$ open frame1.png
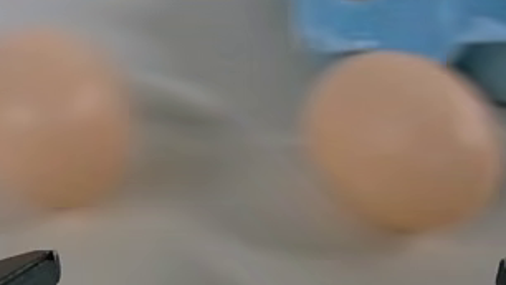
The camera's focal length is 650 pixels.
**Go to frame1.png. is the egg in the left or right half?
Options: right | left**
right

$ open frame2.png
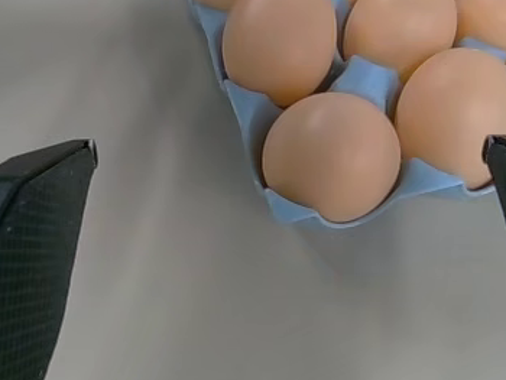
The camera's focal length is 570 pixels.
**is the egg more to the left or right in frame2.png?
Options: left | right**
right

